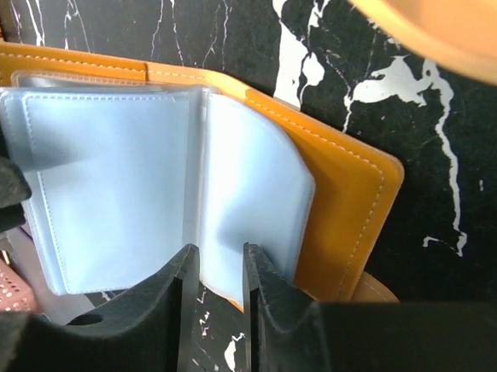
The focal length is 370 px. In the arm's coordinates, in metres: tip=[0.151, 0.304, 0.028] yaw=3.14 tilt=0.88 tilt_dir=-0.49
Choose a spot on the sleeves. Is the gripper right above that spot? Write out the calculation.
Sleeves: at (114, 188)
Spot straight below the gripper: (228, 247)
Offset right in the picture ~ -0.030 m
Offset up in the picture ~ 0.026 m
Picture right, in the arm's axes = (cos(yaw), sin(yaw)) = (cos(3.14), sin(3.14)) = (-1.000, 0.002)
Picture up, in the arm's axes = (-sin(yaw), cos(yaw)) = (-0.002, -1.000)
Move = offset right * picture right + offset up * picture up = -0.030 * (-1.000, 0.002) + 0.026 * (-0.002, -1.000) = (0.030, -0.026) m
Target = tip + move = (0.151, 0.304) + (0.030, -0.026) = (0.181, 0.278) m
Length of the move = sqrt(0.030**2 + (-0.026)**2) = 0.040 m
Lined up (within 0.02 m)? 0.040 >= 0.02, so no
